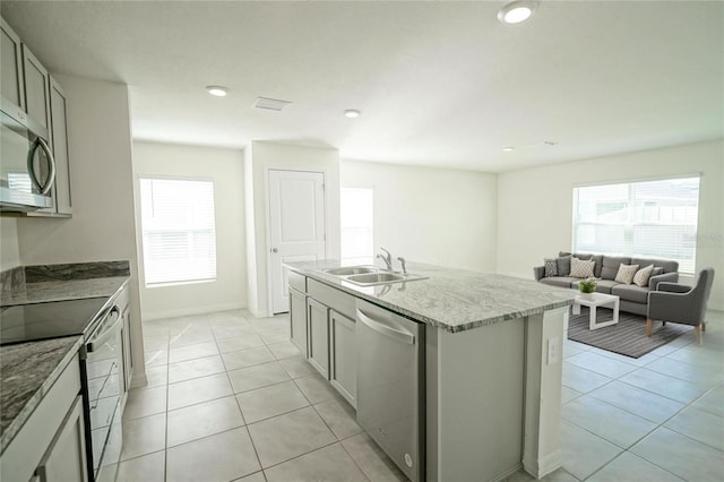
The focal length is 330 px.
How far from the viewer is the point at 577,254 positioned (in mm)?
5910

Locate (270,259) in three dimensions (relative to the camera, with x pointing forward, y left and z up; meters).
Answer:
(4.65, 1.29, -0.26)

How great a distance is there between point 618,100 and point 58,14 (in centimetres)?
422

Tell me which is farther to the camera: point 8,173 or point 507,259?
point 507,259

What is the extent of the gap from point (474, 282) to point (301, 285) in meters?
1.50

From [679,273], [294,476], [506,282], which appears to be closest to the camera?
[294,476]

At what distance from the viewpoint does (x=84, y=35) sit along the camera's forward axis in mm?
1968

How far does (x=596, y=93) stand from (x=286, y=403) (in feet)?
12.0

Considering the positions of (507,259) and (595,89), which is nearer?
(595,89)

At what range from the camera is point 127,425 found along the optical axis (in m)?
2.20

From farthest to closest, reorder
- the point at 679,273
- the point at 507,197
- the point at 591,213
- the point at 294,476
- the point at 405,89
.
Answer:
the point at 507,197 → the point at 591,213 → the point at 679,273 → the point at 405,89 → the point at 294,476

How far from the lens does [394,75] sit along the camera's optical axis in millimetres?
2514

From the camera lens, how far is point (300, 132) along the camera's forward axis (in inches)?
161

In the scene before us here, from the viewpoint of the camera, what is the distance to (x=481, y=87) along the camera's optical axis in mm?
2760

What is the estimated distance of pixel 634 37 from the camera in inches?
80.0

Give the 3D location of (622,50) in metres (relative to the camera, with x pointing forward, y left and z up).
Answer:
(2.18, -1.72, 1.26)

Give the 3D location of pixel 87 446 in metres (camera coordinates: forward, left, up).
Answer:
(1.33, 1.11, -0.83)

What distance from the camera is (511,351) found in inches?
66.4

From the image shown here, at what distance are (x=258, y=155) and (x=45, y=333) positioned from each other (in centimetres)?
352

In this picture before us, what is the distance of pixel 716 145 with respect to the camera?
4.60 m

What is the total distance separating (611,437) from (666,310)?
8.16 ft

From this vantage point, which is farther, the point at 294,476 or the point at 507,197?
the point at 507,197

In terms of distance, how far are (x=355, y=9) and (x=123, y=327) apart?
2.55 meters
